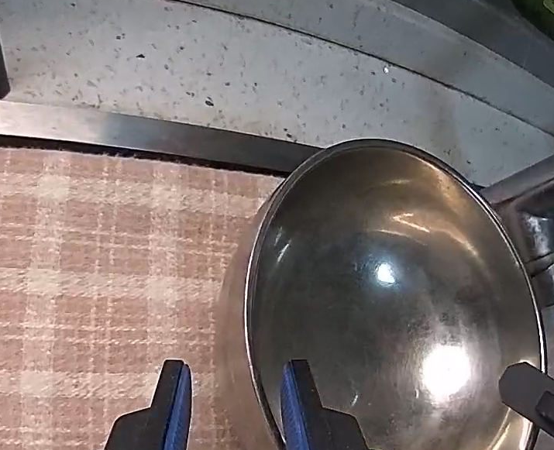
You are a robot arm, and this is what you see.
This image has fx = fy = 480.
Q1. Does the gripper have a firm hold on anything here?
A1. No, its fingers look open

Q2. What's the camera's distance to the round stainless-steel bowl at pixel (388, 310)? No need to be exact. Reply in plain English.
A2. 19 centimeters, roughly.

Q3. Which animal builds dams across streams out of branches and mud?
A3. The beaver

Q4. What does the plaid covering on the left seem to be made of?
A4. Woven fabric

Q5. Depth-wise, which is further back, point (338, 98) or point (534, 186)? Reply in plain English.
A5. Point (338, 98), I'd say.

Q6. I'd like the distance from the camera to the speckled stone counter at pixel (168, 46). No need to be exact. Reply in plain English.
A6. Around 27 centimeters.

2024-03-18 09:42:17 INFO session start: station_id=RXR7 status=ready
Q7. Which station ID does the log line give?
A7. The station ID in the log line is RXR7.

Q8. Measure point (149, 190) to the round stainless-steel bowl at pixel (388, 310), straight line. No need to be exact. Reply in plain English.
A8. About 11 centimeters.

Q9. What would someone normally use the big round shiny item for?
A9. It is a bowl, normally used for mixing or holding food.

